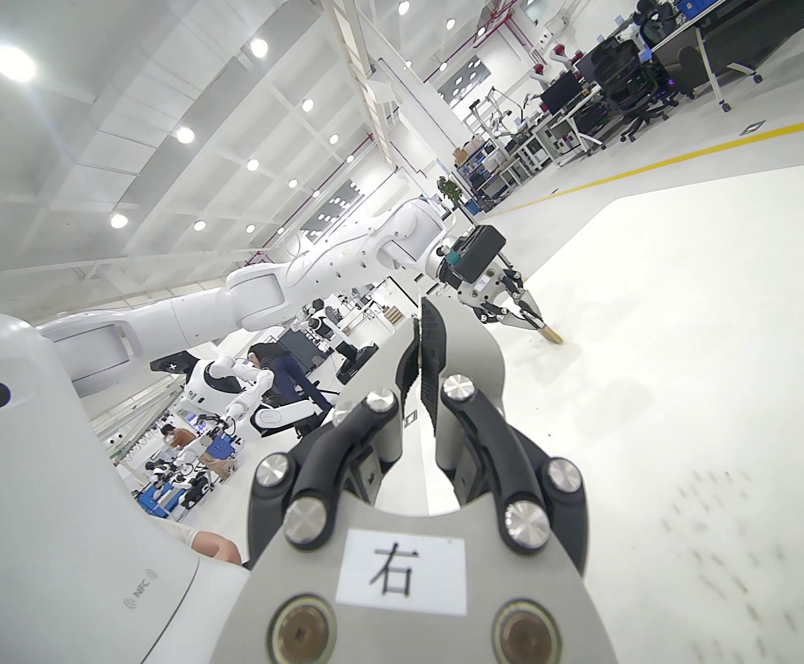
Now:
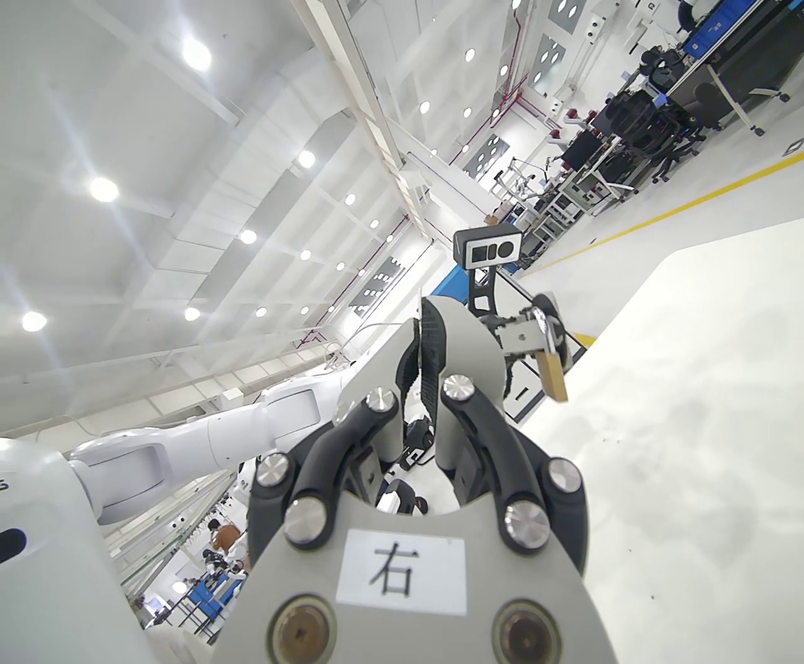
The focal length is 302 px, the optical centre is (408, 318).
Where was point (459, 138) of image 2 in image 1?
[438, 53]
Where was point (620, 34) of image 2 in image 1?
out of view
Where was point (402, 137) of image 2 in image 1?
[375, 39]
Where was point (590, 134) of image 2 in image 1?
[572, 77]
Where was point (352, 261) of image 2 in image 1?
[306, 179]
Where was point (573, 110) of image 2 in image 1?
[560, 47]
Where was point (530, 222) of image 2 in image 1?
[498, 163]
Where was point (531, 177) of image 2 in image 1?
[507, 113]
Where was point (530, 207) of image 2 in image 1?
[501, 146]
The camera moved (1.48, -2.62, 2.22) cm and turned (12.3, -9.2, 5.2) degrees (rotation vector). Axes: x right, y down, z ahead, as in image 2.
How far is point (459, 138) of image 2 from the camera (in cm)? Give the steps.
Same point in image 1: (438, 53)
Lens distortion: too large to triangulate
Estimated depth: about 597.4 cm
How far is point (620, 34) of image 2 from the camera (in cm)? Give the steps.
Same point in image 1: out of view, so can't triangulate
Estimated depth: about 436.4 cm
